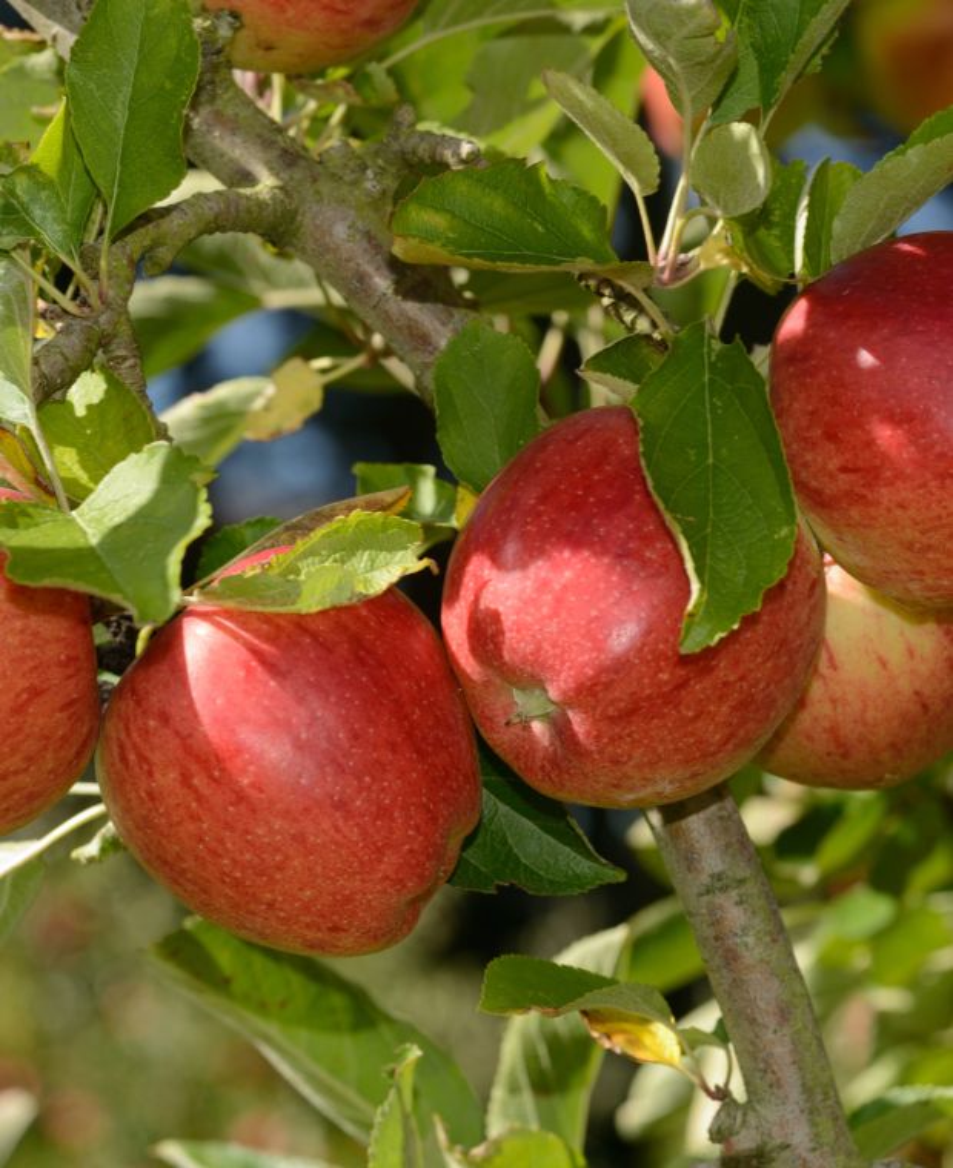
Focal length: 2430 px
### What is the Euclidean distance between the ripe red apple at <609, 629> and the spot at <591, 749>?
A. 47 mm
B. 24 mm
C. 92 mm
B

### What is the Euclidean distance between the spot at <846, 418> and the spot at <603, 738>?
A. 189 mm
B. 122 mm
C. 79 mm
C

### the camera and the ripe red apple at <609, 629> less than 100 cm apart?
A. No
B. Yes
B

